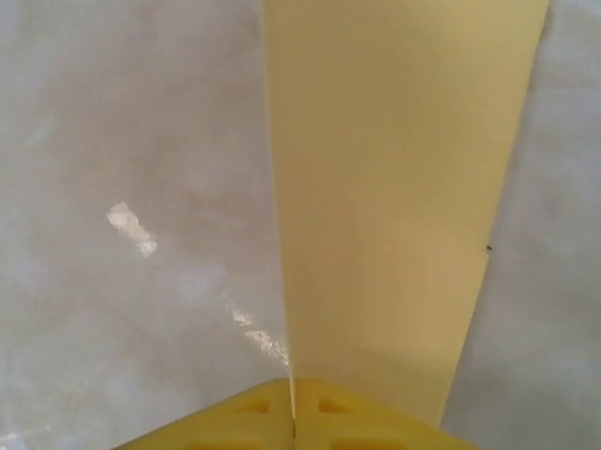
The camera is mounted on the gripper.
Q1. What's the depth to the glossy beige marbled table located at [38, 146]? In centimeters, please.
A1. 12.6 cm

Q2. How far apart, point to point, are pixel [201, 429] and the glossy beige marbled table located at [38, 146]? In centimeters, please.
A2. 8.6 cm

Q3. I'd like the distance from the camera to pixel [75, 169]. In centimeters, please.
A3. 12.4 cm

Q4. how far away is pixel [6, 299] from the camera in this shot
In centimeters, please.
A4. 11.6 cm

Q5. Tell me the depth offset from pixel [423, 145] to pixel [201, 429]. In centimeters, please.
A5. -4.8 cm

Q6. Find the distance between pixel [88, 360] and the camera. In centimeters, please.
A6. 11.1 cm

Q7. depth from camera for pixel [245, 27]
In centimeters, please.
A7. 13.4 cm

